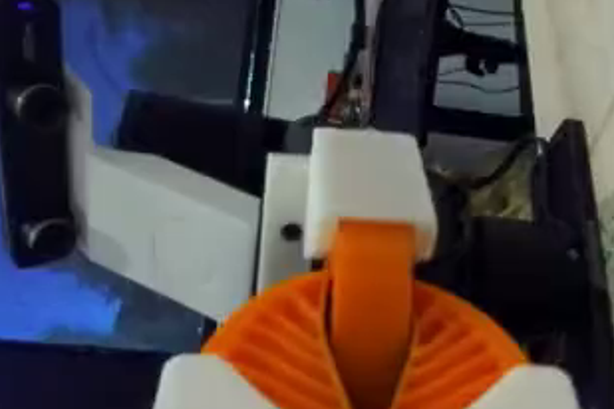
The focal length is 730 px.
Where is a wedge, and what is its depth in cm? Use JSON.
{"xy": [372, 276], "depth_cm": 17.3}
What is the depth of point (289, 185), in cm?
25.7
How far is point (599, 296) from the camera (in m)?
0.406
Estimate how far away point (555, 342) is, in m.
0.441
